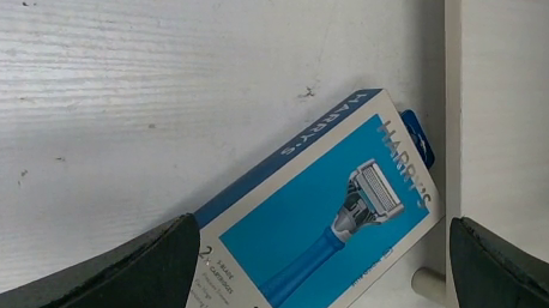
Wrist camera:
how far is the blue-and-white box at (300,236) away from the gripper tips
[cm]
15.9 centimeters.
